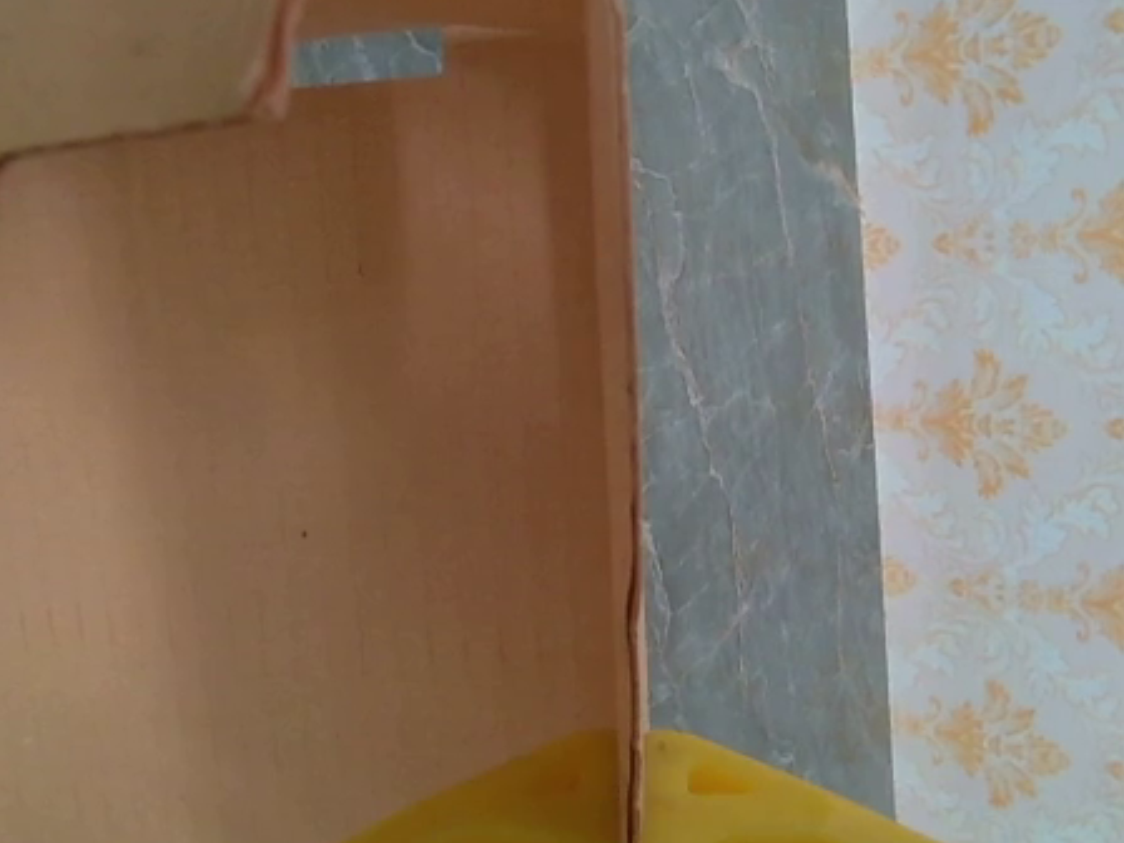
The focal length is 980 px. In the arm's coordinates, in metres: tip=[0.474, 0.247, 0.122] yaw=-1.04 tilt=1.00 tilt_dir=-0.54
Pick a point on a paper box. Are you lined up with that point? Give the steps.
Paper box: pixel (259, 470)
Spot straight below the gripper: (340, 687)
Error right in the picture ≈ -0.007 m
Error up in the picture ≈ 0.027 m
Picture right, in the arm's axes = (cos(yaw), sin(yaw)) = (cos(-1.04), sin(-1.04)) = (0.506, -0.862)
Picture up, in the arm's axes = (-sin(yaw), cos(yaw)) = (0.862, 0.506)
Move = error right × picture right + error up × picture up = -0.007 × (0.506, -0.862) + 0.027 × (0.862, 0.506) = (0.020, 0.020) m
Target = tip + move = (0.474, 0.247) + (0.020, 0.020) = (0.494, 0.267) m
Length of the move = √(0.020² + 0.020²) = 0.028 m
Lined up (within 0.02 m)? 0.028 ≥ 0.02, so no
